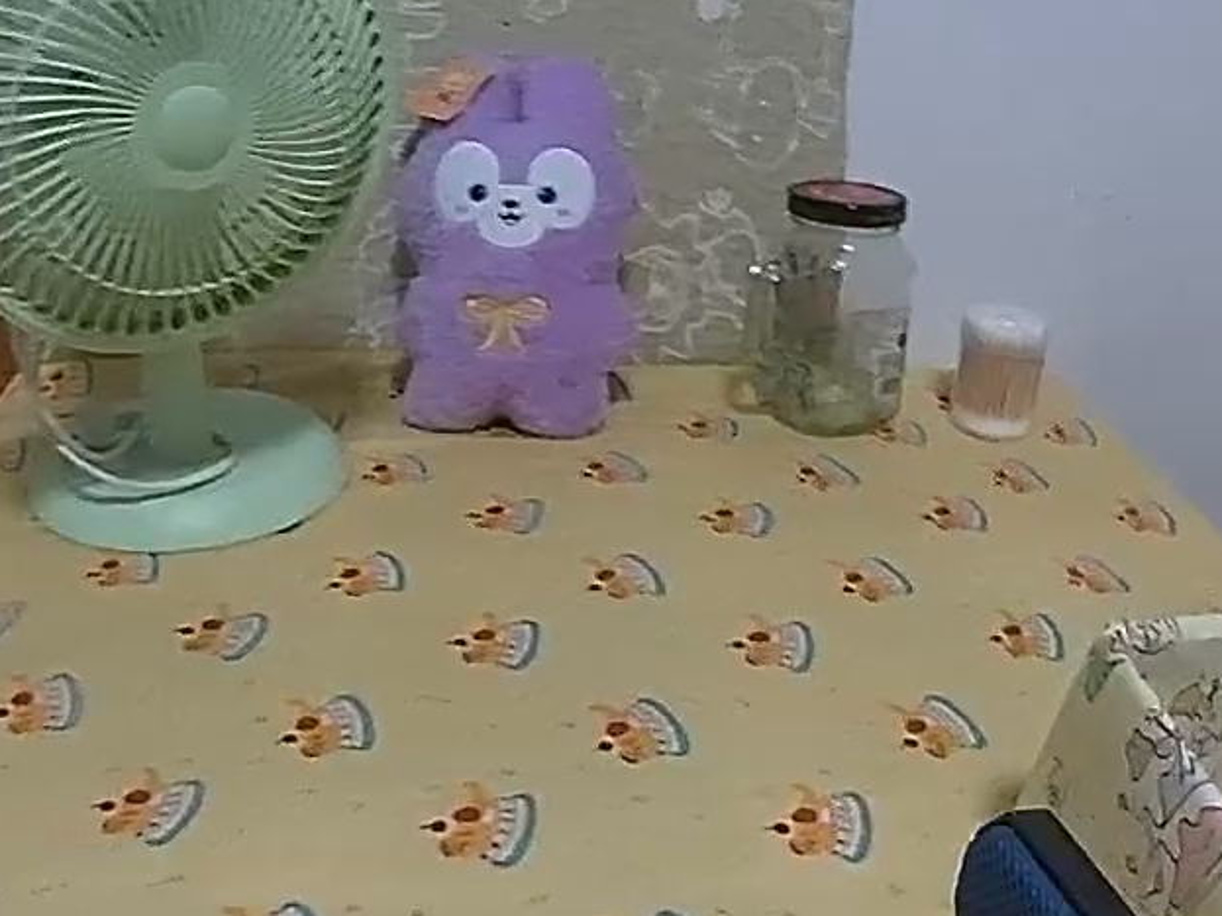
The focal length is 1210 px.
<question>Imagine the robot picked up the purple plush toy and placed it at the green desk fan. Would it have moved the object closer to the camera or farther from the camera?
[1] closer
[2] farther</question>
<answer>[1]</answer>
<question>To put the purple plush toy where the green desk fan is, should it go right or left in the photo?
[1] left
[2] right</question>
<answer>[1]</answer>
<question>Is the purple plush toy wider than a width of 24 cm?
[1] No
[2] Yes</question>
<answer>[1]</answer>
